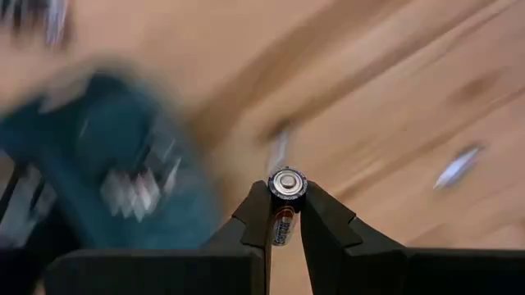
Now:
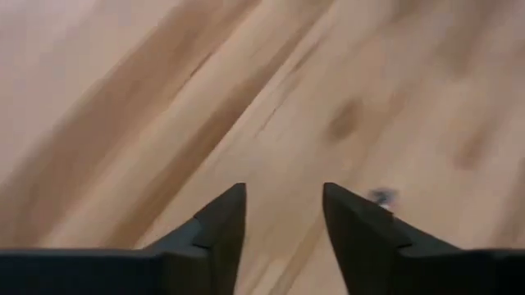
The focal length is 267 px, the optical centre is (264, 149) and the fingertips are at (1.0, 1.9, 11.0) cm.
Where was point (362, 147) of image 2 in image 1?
[476, 113]
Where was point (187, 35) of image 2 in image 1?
out of view
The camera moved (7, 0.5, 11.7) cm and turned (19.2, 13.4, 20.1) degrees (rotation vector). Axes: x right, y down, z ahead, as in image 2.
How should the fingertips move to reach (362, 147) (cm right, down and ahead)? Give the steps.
Same point in image 1: (476, 113)
Lens distortion: small, but the parallax is too slight for a reliable depth
Depth by eye ≈ 20.7 cm
Right of the camera = (x − centre x) × depth ÷ focal length = (362 − 264) × 20.7 ÷ 267 = 7.6 cm
Down from the camera = (y − centre y) × depth ÷ focal length = (147 − 149) × 20.7 ÷ 267 = -0.2 cm
From the fingertips = (right, down, depth) − fingertips = (7.6, -0.2, 20.7) − (1.0, 1.9, 11.0) = (6.6, -2.1, 9.7) cm
Would closing now pinch that exact spot? no
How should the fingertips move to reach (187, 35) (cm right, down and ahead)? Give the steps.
Same point in image 1: out of view, so can't triangulate
Depth by eye ≈ 19.6 cm
Right of the camera = (x − centre x) × depth ÷ focal length = (187 − 264) × 19.6 ÷ 267 = -5.7 cm
Down from the camera = (y − centre y) × depth ÷ focal length = (35 − 149) × 19.6 ÷ 267 = -8.4 cm
From the fingertips = (right, down, depth) − fingertips = (-5.7, -8.4, 19.6) − (1.0, 1.9, 11.0) = (-6.7, -10.3, 8.6) cm
Would closing now pinch that exact spot? no
